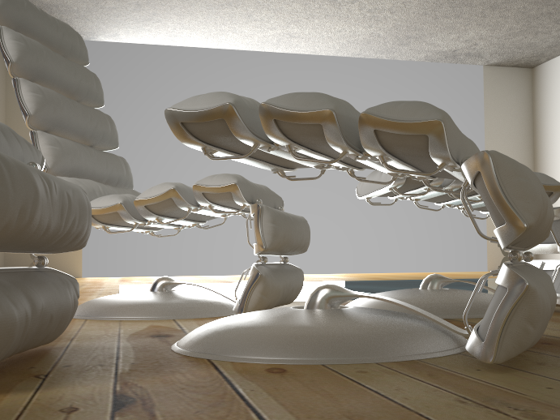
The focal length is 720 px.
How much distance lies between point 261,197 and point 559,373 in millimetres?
1264

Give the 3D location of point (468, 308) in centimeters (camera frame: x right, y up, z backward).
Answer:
(28, -15, -105)

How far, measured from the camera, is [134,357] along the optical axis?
1.16 metres

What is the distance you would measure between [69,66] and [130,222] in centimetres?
63

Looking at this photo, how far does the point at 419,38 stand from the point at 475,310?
19.9ft

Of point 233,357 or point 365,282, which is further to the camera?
point 365,282

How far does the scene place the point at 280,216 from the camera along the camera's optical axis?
6.30 feet

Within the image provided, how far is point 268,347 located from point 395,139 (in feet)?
1.21

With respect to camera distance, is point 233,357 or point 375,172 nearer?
point 233,357

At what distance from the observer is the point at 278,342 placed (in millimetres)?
1105

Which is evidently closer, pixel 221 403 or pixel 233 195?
pixel 221 403

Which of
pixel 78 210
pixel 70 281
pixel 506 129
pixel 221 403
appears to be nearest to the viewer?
pixel 221 403

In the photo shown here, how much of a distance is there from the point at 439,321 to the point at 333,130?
1.31 ft

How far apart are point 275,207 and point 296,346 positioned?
1197 mm

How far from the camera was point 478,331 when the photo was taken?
1.00m

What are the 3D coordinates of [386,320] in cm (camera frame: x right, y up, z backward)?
(18, -19, -120)

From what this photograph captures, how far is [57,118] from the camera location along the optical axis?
6.96ft

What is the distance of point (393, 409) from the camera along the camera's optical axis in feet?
2.38

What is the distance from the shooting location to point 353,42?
25.0ft

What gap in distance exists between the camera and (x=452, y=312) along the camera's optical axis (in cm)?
185

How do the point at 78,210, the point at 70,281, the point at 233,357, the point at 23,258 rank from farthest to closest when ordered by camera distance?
the point at 23,258, the point at 70,281, the point at 78,210, the point at 233,357

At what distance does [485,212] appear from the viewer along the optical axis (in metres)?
2.38

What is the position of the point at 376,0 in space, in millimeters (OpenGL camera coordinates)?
(857, 1856, -6392)
